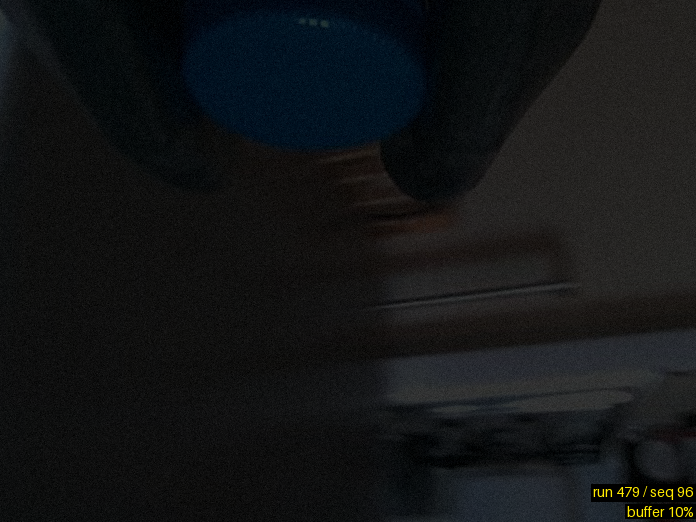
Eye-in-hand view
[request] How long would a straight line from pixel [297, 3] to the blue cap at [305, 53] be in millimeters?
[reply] 6 mm.
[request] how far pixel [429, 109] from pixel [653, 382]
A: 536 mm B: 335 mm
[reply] A: 536 mm
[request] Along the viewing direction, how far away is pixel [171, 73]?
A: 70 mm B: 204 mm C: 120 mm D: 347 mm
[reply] A: 70 mm
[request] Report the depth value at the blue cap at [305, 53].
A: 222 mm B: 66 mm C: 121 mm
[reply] B: 66 mm
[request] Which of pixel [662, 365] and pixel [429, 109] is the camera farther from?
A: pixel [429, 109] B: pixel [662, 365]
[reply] B: pixel [662, 365]
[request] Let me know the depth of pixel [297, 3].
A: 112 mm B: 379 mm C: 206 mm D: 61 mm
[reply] D: 61 mm
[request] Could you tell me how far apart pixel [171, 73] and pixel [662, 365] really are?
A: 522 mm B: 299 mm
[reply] A: 522 mm
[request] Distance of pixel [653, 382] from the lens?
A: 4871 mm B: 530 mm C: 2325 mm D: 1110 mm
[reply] B: 530 mm
